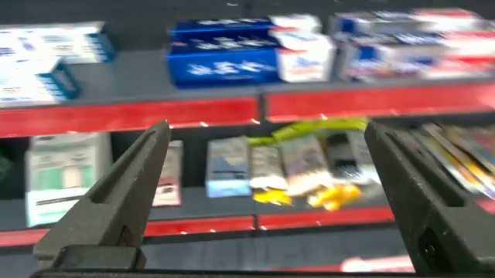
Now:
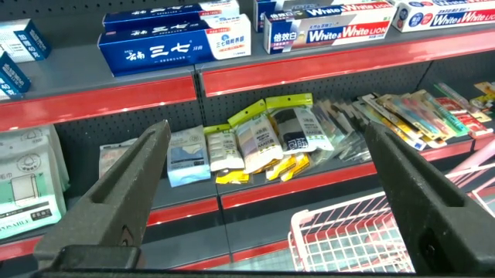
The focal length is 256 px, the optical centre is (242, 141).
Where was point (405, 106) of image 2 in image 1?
[478, 144]
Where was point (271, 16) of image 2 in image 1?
[355, 40]
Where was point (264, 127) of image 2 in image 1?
[314, 148]
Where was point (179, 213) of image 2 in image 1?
[211, 226]
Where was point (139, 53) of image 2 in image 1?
[207, 68]
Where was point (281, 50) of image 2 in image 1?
[360, 79]
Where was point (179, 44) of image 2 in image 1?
[249, 63]
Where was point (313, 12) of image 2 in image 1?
[405, 39]
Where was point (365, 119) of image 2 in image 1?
[427, 153]
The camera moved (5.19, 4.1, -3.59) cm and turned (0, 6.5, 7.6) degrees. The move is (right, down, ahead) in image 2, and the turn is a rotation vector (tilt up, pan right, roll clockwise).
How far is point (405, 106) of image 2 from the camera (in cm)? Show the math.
In image 1: (478, 144)
Lens distortion: small
With the camera's turn undone = (478, 144) rotated by (0, -6.5, -7.6) degrees = (428, 117)
Parallax in x = 428 − 405 = 23 px
Pixels from centre = 428 − 242 = 186 px
Depth = (focal length × move right − pixels from centre × move ahead) ÷ parallax = (256 × 5.19 − 186 × (-3.59)) ÷ 23 = (1328.64 − (-667.74)) ÷ 23 = 1996.38 ÷ 23 = 86.8 cm
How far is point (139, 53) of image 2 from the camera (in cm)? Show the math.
In image 1: (207, 68)
Lens distortion: small
With the camera's turn undone = (207, 68) rotated by (0, -6.5, -7.6) degrees = (167, 74)
Parallax in x = 167 − 139 = 28 px
Pixels from centre = 167 − 242 = -75 px
Depth = (focal length × move right − pixels from centre × move ahead) ÷ parallax = (256 × 5.19 − (-75) × (-3.59)) ÷ 28 = (1328.64 − 269.25) ÷ 28 = 1059.39 ÷ 28 = 37.8 cm
